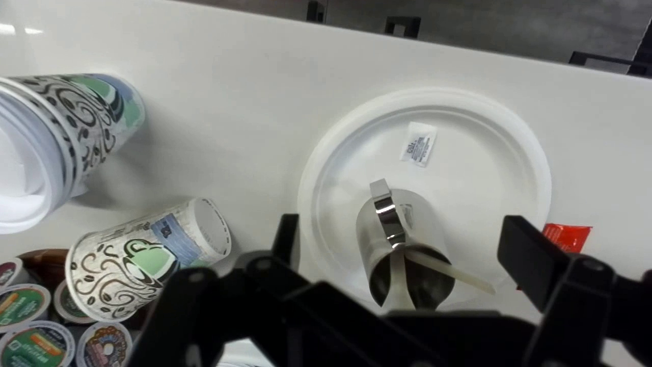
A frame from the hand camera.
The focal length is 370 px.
Under 60 cm from the camera, the spot at pixel (317, 254)?
A) No
B) Yes
B

please estimate depth for the spot at pixel (289, 194)
A) 23.4 cm
B) 35.7 cm
C) 83.3 cm
D) 54.5 cm
B

What distance is the spot at pixel (262, 49) from the camera at?
A) 47.7 cm
B) 30.5 cm
B

Estimate the camera's range to the spot at pixel (604, 151).
A) 33.2 cm
B) 15.3 cm
A

